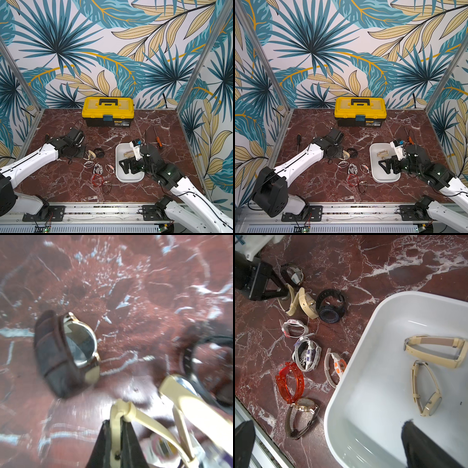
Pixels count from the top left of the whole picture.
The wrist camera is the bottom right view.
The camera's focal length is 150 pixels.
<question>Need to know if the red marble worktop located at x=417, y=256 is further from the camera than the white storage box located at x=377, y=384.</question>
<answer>Yep.</answer>
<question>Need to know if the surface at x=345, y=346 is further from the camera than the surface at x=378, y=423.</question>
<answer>Yep.</answer>
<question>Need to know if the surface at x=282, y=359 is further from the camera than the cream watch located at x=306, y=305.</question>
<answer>Yep.</answer>
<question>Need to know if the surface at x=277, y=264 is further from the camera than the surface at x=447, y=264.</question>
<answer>Yep.</answer>
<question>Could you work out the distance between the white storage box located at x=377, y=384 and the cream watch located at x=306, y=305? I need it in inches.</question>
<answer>7.5</answer>
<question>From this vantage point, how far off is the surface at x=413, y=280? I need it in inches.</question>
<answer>12.3</answer>
